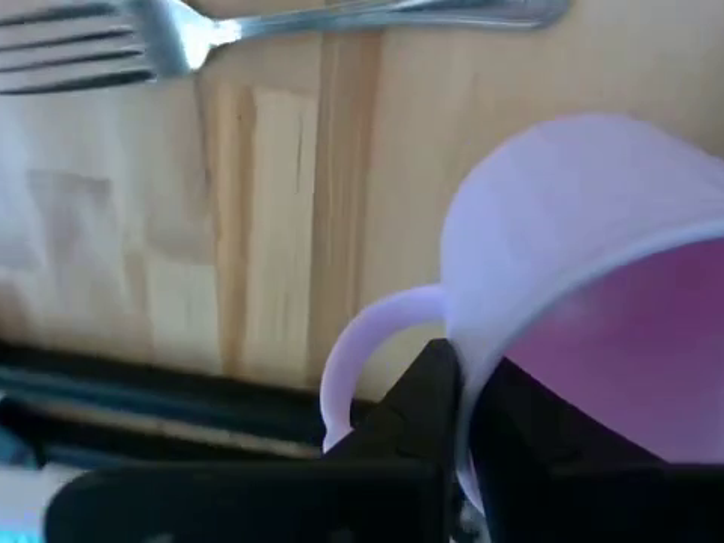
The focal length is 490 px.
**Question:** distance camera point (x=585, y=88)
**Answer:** ~0.173 meters

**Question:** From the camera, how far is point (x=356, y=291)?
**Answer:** ~0.231 meters

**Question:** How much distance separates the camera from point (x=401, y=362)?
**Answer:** ~0.244 meters

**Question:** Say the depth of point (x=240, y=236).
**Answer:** ~0.228 meters

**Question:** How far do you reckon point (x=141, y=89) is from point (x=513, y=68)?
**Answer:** ~0.147 meters

